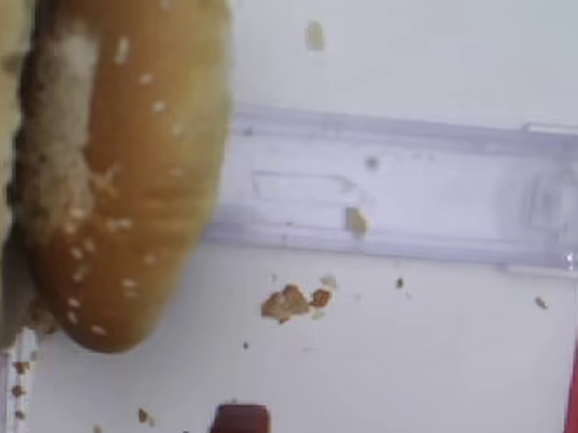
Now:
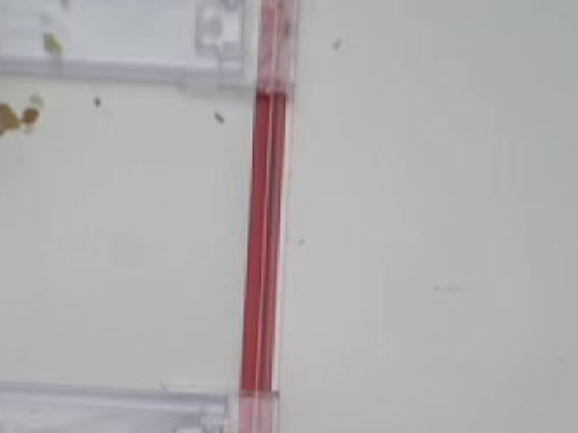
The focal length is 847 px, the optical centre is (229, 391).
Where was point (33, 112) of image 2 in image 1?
[325, 294]
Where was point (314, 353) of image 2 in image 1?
out of view
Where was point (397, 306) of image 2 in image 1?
out of view
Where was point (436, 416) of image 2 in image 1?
out of view
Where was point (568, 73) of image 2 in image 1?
out of view
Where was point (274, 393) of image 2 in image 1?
out of view
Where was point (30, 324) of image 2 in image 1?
out of view
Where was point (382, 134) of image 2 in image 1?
out of view
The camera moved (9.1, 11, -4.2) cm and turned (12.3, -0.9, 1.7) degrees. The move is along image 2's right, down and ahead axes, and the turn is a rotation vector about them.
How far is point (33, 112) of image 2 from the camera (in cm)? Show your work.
Same point in image 1: (325, 294)
Lens distortion: small
Without the rotation = (325, 294) rotated by (-12.3, 0.9, -1.7) degrees = (338, 473)
Parallax in y = 473 - 112 = 361 px
Pixels from centre = 473 - 391 = 82 px
Depth = (focal length * move down - pixels from centre * move ahead) / parallax = (847 * 11 - 82 * (-4.2)) / 361 = (9317 - (-344.4)) / 361 = 9661.4 / 361 = 26.8 cm
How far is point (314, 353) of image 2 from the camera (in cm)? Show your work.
Same point in image 1: out of view, so can't triangulate
Depth by eye ≈ 26.8 cm
